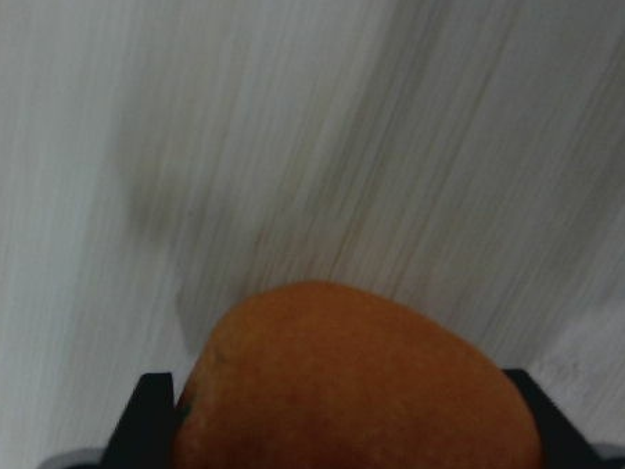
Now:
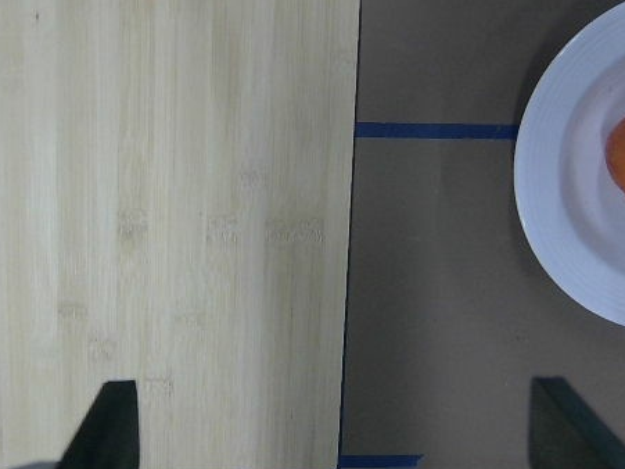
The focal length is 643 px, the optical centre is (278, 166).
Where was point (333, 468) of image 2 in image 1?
out of view
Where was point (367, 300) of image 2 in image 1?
out of view
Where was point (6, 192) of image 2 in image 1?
out of view
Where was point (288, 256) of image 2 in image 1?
out of view
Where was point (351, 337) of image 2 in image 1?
out of view
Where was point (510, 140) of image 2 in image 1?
out of view
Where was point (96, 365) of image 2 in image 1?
out of view
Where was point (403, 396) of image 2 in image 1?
out of view
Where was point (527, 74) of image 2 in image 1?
out of view
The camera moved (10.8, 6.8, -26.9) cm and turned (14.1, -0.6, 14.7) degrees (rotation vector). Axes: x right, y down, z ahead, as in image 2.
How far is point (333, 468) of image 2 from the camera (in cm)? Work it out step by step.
Match in image 1: out of view, so can't triangulate
Estimated depth: about 44.9 cm
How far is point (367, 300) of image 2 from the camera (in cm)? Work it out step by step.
Match in image 1: out of view, so can't triangulate
Estimated depth: about 43.9 cm
